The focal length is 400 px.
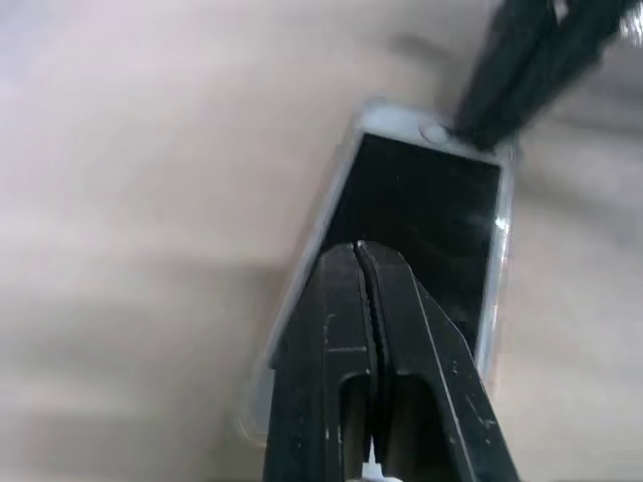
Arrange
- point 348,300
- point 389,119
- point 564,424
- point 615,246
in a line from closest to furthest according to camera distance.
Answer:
point 348,300, point 564,424, point 615,246, point 389,119

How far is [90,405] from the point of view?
0.093 metres

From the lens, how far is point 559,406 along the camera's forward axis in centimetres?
9.2

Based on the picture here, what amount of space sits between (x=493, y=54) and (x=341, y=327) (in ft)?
0.318

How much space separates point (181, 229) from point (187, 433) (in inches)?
2.21

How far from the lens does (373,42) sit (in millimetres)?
160

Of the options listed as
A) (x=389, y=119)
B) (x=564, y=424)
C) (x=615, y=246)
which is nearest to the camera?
(x=564, y=424)

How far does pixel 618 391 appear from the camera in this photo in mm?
94

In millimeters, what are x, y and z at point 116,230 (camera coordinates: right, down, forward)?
(-61, -3, 117)

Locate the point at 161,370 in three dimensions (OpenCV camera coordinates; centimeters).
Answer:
(-4.0, 3.2, 9.7)

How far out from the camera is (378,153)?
0.131m

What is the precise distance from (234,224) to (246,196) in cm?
1.0

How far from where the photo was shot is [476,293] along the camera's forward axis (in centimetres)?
10.9

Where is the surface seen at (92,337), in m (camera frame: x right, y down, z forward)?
(-0.059, 0.025, 0.101)

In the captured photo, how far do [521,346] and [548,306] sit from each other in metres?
0.015

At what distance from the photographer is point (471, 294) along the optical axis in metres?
0.109

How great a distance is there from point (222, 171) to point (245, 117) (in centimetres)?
2.4

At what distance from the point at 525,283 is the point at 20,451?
131 mm

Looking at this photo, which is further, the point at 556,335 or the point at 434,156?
the point at 434,156

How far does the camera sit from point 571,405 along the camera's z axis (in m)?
0.093

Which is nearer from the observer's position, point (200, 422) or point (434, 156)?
point (200, 422)

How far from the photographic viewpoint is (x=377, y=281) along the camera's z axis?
0.241 ft

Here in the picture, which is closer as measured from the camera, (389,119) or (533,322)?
(533,322)
